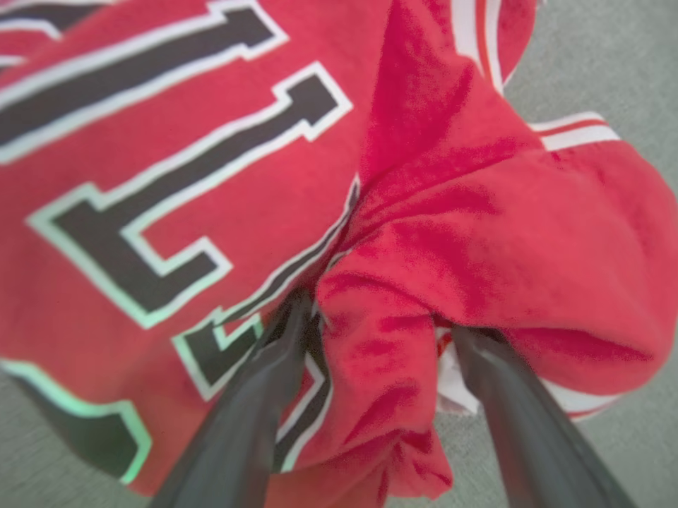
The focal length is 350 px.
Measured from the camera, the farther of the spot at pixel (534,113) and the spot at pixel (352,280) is the spot at pixel (534,113).
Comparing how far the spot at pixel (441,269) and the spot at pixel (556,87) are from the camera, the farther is the spot at pixel (556,87).
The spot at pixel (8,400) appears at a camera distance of 12.3 cm.
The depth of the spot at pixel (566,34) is 16.3 cm.
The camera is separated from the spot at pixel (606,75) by 16.1 cm.
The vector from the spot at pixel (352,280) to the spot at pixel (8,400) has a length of 12.7 cm.
